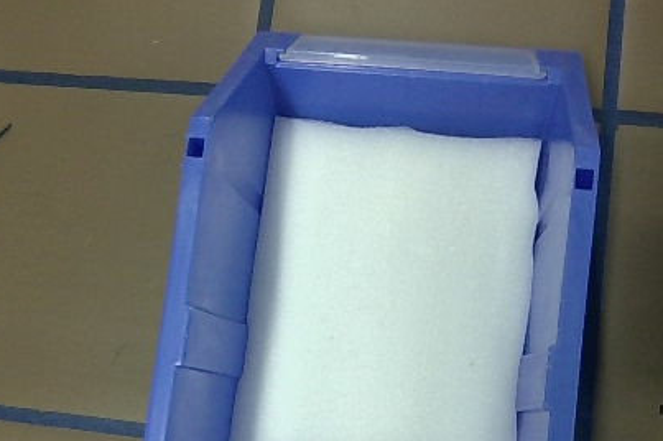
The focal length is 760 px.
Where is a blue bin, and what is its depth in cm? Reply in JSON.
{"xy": [466, 91], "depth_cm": 45.8}
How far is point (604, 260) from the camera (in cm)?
49.1
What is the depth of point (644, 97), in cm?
50.1
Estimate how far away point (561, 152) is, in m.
0.408
